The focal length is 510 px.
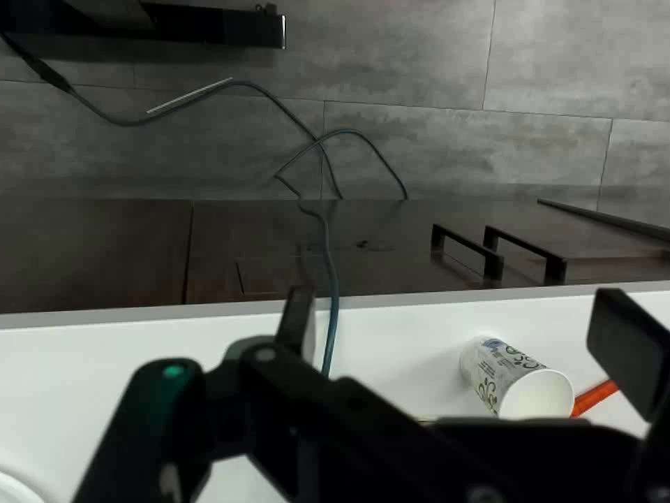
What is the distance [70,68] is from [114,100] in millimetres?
110

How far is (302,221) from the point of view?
41.69 inches

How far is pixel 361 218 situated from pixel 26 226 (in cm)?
62.7

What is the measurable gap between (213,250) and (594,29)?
1292 millimetres

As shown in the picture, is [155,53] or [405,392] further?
[155,53]

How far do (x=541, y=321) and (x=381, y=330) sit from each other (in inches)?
8.22

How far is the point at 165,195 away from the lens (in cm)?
130.8

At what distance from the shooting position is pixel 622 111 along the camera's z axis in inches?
60.38

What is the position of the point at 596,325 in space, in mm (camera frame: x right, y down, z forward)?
(81, 23, 154)

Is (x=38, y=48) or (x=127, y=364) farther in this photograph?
(x=38, y=48)

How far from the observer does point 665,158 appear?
5.308 feet

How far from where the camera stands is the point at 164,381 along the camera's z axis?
4.11 inches

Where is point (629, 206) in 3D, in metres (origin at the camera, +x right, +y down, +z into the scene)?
(0.892, -0.136, 1.514)

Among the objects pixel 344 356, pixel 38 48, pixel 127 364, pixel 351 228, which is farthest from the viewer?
pixel 38 48

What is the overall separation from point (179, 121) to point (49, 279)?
2.391 ft

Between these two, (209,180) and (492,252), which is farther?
(209,180)

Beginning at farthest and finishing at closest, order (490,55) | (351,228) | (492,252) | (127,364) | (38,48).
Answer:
(490,55)
(38,48)
(351,228)
(492,252)
(127,364)

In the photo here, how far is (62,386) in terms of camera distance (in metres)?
0.50

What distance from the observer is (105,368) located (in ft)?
1.66

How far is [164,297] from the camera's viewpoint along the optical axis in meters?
0.57

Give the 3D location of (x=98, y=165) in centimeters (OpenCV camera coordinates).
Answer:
(-56.8, -20.8, 125.5)

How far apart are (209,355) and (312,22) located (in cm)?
99.8

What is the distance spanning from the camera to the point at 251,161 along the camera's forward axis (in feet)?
4.36
